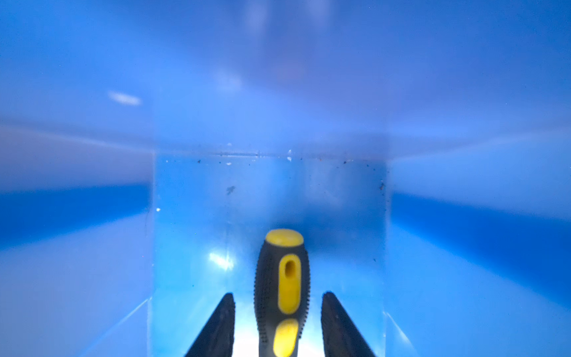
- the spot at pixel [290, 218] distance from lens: 11.9 cm
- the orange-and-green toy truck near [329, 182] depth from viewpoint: no orange-and-green toy truck in view
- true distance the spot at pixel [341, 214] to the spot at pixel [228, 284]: 7.1 cm
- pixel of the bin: [193, 196]
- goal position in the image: not in this picture
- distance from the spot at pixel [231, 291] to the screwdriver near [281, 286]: 4.2 cm
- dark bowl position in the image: not visible
